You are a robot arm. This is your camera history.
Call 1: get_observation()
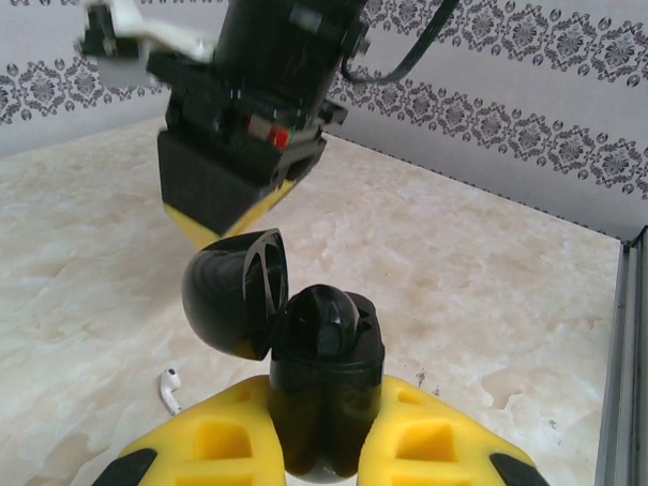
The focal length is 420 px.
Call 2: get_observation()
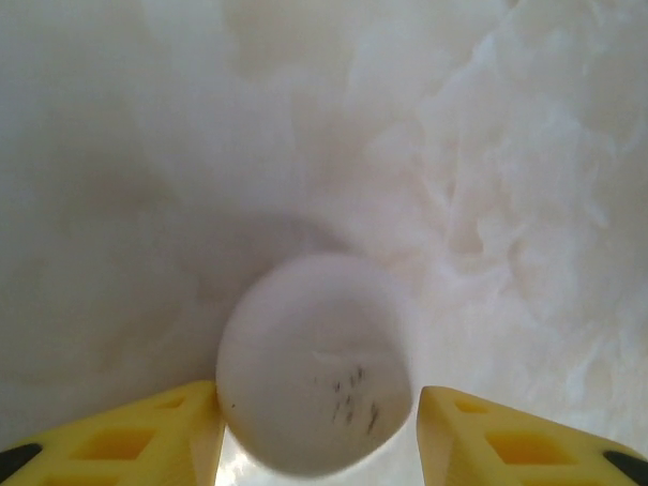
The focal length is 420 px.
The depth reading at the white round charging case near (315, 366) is 8.3 cm.
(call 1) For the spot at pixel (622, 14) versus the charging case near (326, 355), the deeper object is the spot at pixel (622, 14).
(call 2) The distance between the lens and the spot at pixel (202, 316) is 9.0 cm.
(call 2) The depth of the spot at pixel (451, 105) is 12.0 cm.
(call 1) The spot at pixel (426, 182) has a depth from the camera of 63.0 cm.
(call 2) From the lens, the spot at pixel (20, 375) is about 7.5 cm away.
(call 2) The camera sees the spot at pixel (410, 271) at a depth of 11.8 cm.
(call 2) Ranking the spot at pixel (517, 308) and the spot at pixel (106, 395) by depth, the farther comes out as the spot at pixel (517, 308).
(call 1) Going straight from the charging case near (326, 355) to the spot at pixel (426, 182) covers 59.2 cm.
